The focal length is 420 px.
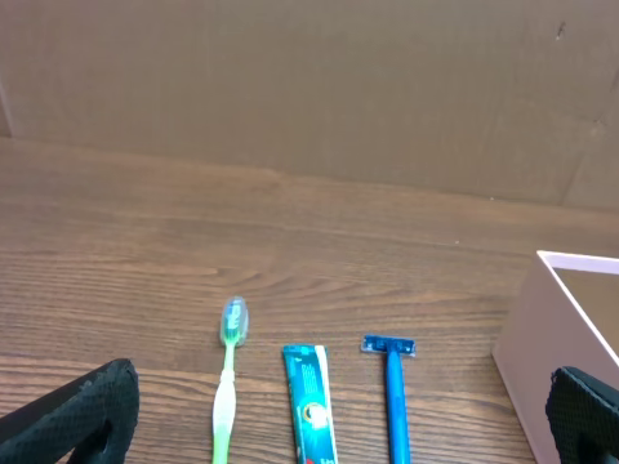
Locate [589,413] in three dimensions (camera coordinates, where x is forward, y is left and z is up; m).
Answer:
(0.075, -0.054, -0.035)

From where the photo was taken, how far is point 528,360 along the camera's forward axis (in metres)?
0.285

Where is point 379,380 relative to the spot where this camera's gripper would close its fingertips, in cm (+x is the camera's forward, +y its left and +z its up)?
(20.9, -4.4, -7.6)

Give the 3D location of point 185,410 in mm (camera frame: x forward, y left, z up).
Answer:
(272, 78, -113)

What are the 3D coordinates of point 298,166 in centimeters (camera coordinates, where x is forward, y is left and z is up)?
(61.1, 1.4, 9.4)

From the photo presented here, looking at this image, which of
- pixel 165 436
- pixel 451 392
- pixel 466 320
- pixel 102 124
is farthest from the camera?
pixel 102 124

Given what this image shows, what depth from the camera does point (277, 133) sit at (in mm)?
587

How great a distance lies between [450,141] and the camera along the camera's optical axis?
1.887 feet

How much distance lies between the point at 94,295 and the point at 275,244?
171 mm

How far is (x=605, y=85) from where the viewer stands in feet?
1.707

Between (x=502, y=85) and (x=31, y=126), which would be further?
(x=31, y=126)

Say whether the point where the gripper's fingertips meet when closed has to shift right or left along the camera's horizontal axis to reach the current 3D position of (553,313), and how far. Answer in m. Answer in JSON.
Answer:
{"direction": "right", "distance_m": 0.153}

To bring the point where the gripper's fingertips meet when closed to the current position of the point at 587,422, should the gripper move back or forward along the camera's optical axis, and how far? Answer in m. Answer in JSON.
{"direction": "back", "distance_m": 0.019}

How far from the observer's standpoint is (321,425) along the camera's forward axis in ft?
0.821

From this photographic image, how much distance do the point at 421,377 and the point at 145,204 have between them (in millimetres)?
358

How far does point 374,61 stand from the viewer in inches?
20.76

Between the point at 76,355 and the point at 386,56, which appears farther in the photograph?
the point at 386,56

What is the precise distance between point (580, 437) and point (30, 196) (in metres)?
0.548

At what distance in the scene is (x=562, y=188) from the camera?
1.973ft

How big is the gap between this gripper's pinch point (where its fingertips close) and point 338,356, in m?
0.235

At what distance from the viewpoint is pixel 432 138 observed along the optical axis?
0.575m

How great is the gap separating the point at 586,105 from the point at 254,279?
1.635ft

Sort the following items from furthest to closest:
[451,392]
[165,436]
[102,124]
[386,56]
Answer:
[102,124]
[386,56]
[451,392]
[165,436]

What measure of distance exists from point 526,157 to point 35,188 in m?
0.633

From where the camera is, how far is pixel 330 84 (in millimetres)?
547

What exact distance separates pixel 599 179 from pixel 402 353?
18.83 inches

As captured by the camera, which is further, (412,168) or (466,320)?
(412,168)
